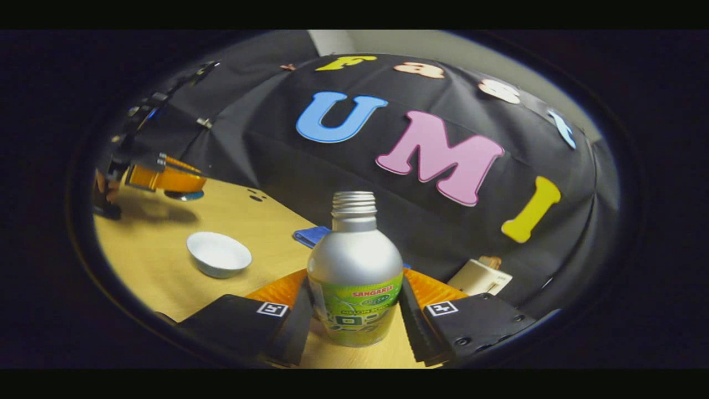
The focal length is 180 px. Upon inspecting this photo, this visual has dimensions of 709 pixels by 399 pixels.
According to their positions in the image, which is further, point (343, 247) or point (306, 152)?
point (306, 152)

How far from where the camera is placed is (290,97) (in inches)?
22.77

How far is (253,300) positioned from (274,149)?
0.642 metres

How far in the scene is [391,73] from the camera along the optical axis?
505mm

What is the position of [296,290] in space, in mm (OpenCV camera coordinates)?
(-39, 64, 99)

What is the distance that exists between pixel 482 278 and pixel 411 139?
0.544 meters

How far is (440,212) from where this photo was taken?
503 millimetres

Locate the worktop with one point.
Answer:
(160, 233)

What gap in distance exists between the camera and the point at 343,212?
0.100 m

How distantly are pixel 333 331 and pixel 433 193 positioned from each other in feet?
1.651

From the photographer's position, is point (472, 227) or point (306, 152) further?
point (306, 152)

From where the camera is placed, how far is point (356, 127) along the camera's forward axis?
0.554 meters

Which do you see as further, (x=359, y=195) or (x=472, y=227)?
(x=472, y=227)

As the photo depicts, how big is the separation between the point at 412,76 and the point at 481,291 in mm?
879

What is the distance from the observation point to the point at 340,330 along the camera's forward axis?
0.099m

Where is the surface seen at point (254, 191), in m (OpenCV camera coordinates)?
(-0.400, -0.059, 0.610)

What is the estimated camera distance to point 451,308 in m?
0.066

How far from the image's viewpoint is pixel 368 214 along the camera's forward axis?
0.337 ft
